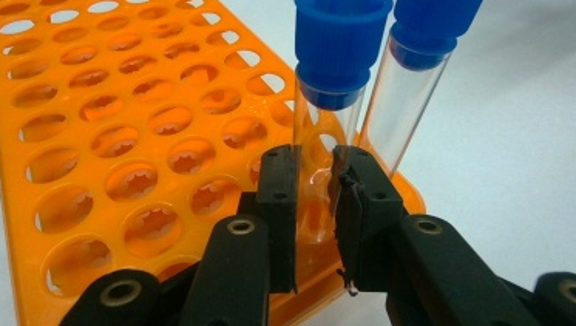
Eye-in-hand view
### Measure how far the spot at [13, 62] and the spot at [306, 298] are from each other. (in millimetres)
roughly 177 mm

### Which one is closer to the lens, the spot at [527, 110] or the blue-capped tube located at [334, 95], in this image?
the blue-capped tube located at [334, 95]

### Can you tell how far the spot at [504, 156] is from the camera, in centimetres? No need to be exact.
roughly 19 cm

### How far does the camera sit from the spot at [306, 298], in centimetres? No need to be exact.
roughly 9 cm

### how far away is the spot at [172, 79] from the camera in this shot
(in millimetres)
roughly 153 mm

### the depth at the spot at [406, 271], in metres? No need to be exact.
roughly 0.07 m

